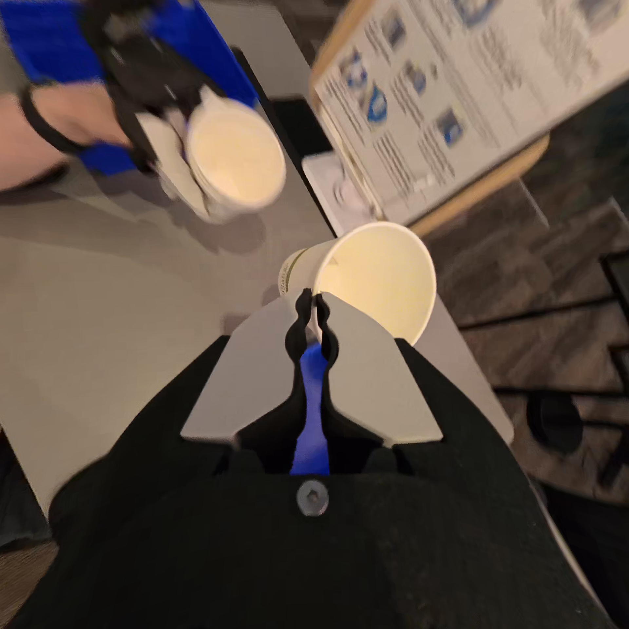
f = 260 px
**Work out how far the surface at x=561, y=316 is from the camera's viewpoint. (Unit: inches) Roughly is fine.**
about 76 inches

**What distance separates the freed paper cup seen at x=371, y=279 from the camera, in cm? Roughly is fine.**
about 19 centimetres

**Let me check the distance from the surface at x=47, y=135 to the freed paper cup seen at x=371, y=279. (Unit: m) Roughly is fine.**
about 0.38 metres

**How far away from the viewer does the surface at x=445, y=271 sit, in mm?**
about 1650 millimetres

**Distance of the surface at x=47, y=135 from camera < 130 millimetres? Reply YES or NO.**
NO

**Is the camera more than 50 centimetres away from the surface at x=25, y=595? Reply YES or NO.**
YES

